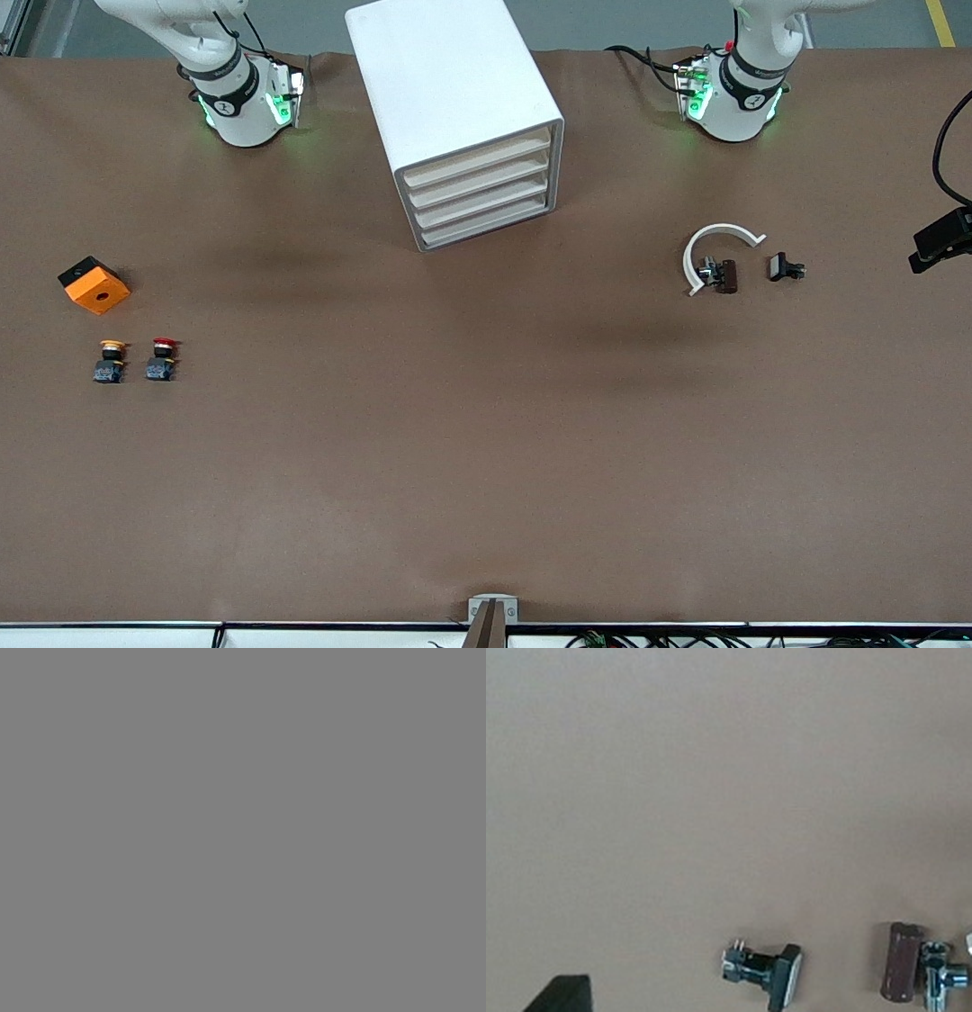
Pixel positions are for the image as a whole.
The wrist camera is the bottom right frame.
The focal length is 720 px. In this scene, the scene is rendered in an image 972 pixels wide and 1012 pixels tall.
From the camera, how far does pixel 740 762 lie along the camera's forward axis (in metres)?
0.600

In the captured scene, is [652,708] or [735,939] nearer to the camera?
[652,708]

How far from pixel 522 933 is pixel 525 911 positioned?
0.021m

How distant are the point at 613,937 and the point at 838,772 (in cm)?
24.4

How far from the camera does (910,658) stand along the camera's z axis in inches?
21.83

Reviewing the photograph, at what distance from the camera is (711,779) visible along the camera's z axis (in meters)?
0.607

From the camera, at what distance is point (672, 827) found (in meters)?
0.624

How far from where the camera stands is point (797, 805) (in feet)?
1.972

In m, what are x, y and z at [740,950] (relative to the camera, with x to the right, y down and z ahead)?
(0.012, 0.102, 0.632)

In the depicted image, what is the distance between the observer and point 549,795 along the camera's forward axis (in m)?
0.634

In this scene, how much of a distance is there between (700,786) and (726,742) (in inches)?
1.72

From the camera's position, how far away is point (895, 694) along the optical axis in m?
0.564

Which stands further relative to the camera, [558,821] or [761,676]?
[558,821]

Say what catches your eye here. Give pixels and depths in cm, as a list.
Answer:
- brown block [895, 963]: 60.2 cm
- black bolt [766, 972]: 62.1 cm

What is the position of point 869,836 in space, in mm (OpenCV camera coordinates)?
(119, 5, 598)

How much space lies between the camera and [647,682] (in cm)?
59.5

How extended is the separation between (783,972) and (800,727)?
0.673 feet
